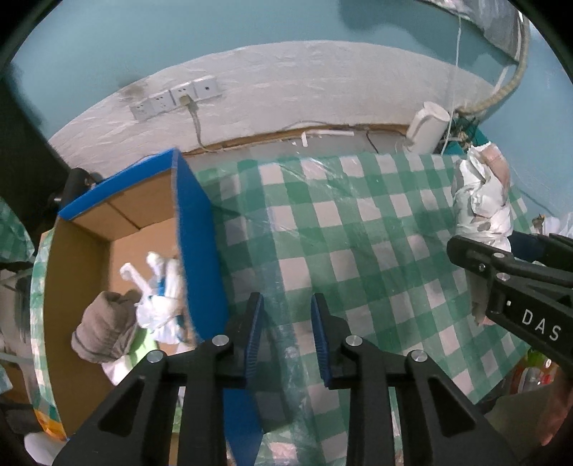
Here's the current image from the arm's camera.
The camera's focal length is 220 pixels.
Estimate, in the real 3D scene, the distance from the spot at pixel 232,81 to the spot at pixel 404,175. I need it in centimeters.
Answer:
About 62.2 centimetres.
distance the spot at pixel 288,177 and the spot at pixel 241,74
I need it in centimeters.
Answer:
About 54.9 centimetres.
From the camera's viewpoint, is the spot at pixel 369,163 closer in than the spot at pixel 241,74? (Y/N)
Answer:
Y.
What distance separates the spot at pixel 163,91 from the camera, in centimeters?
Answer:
About 53.0 centimetres.
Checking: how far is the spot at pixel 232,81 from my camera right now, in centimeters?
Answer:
About 57.1 centimetres.
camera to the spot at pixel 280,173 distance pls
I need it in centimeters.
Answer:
About 28.5 centimetres.
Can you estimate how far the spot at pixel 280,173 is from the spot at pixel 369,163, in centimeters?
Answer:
About 13.3 centimetres.
